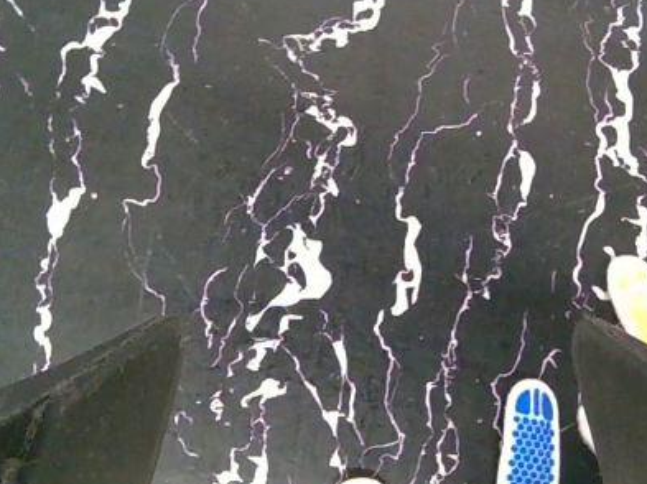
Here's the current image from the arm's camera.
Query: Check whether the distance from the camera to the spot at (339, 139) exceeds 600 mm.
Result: No
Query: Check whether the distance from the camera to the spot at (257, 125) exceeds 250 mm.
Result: Yes
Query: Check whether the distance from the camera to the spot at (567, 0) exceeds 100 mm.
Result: Yes
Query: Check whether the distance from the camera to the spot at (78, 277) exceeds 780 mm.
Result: No
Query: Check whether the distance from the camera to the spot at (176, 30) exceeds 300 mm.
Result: Yes
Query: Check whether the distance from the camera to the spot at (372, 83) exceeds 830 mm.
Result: No
